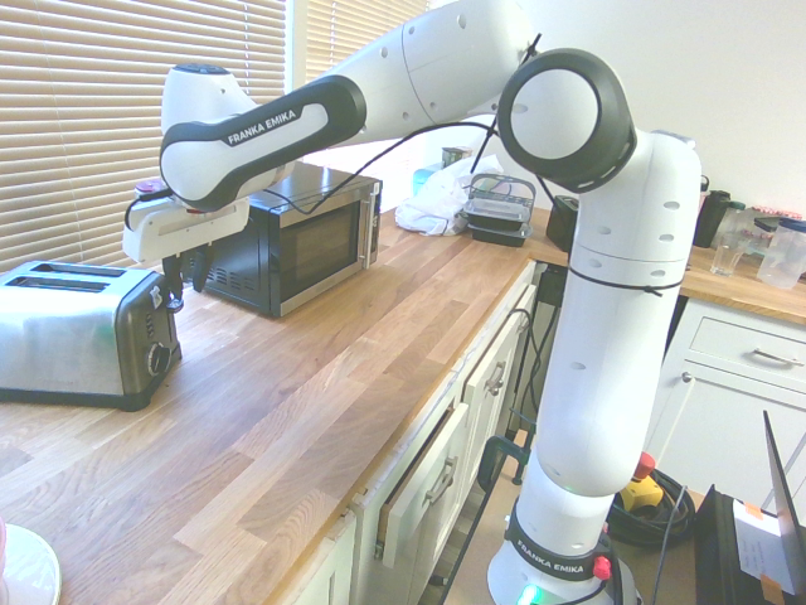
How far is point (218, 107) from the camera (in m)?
0.62
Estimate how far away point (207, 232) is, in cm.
75.5
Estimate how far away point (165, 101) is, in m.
0.62
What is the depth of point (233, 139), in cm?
51.9
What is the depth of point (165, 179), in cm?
55.7
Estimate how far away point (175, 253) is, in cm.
73.2
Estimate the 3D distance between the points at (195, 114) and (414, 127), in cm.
28.7
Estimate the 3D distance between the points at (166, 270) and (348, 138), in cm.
40.8
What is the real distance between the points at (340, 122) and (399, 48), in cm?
9.0
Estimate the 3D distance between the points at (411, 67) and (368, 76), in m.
0.04
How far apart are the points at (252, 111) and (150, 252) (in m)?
0.29
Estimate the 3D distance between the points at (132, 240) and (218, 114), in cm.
20.2
